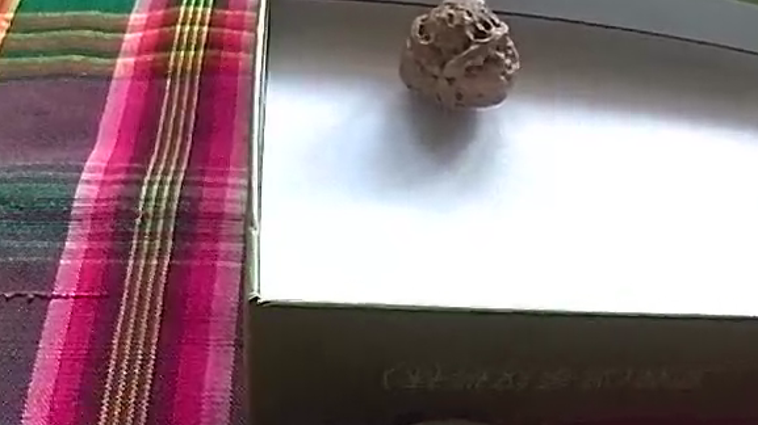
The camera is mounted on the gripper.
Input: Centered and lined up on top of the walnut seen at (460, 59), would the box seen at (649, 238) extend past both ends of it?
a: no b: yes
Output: b
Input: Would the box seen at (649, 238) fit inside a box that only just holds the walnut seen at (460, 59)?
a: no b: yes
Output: a
